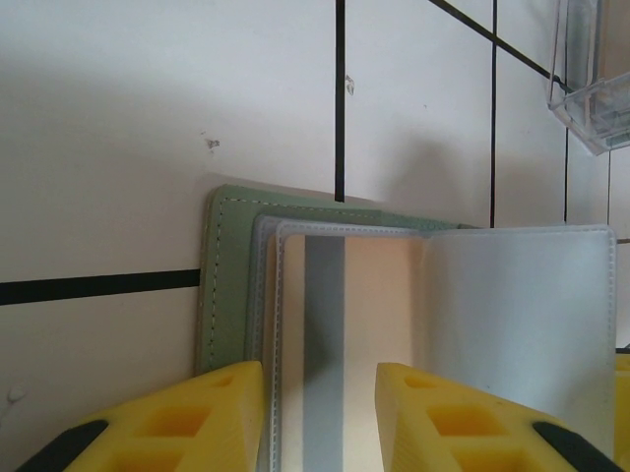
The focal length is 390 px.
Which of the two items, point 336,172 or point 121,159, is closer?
point 121,159

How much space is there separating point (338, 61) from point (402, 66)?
0.105ft

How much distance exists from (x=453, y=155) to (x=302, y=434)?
0.120 m

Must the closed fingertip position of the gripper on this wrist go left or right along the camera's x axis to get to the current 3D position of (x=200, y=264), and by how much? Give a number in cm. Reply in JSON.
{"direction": "left", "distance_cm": 2.8}

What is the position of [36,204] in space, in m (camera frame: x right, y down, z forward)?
(-0.050, -0.006, 0.070)

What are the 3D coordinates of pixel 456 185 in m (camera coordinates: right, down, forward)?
(0.060, -0.022, 0.162)

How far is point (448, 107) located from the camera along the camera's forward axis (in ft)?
0.513

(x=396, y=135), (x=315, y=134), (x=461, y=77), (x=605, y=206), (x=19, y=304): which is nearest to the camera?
(x=19, y=304)

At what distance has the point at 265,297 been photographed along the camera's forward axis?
0.095 m

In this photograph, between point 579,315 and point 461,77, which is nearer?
point 579,315

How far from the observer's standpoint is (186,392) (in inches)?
2.91

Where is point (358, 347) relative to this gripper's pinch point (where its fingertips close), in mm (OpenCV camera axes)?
(12, -3, 18)

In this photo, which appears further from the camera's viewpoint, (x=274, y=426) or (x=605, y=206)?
(x=605, y=206)

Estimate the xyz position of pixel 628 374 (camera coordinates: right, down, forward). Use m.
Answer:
(0.111, 0.048, 0.136)

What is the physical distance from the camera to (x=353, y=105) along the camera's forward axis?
122 millimetres

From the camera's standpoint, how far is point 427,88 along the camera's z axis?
147 mm

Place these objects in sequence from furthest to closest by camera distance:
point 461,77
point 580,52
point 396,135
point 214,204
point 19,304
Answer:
point 580,52
point 461,77
point 396,135
point 214,204
point 19,304

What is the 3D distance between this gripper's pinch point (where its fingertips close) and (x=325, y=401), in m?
0.014

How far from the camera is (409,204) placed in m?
0.142

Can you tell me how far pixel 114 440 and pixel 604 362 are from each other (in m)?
0.134

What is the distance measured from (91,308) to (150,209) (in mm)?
23

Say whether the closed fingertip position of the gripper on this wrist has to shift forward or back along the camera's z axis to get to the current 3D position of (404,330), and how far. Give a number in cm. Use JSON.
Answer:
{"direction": "forward", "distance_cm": 3.1}

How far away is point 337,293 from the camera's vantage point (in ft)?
0.349

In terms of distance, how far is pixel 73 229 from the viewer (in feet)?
0.244

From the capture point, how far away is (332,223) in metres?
0.106

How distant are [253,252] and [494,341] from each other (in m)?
0.080
